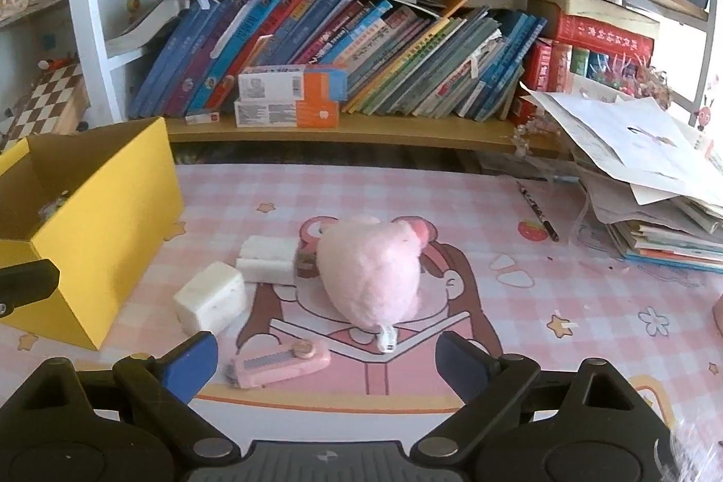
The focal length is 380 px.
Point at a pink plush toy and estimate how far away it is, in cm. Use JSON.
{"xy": [367, 258], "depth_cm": 25.2}
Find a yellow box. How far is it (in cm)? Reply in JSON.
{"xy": [105, 235], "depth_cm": 28.0}
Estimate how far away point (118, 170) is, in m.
0.292
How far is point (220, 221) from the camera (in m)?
0.409
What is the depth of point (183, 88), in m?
0.535
